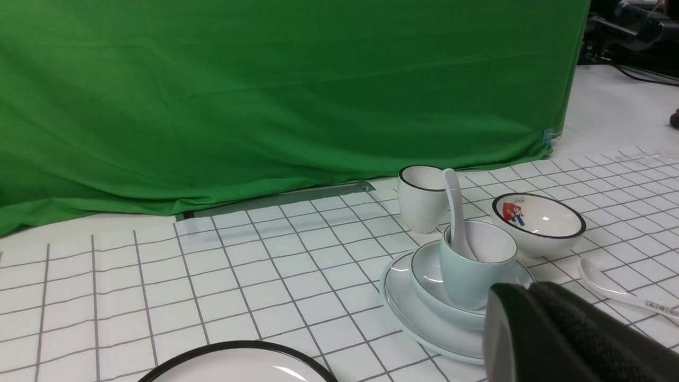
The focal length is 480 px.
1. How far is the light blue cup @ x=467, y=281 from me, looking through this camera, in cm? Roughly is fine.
47 cm.
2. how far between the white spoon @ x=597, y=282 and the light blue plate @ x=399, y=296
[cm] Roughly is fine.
25 cm.
